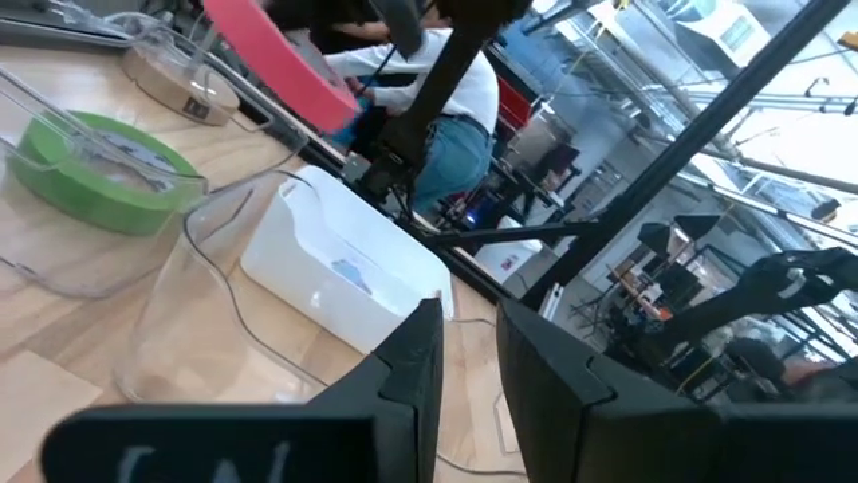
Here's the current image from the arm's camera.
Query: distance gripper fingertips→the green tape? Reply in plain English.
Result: Looks like 12.7 in.
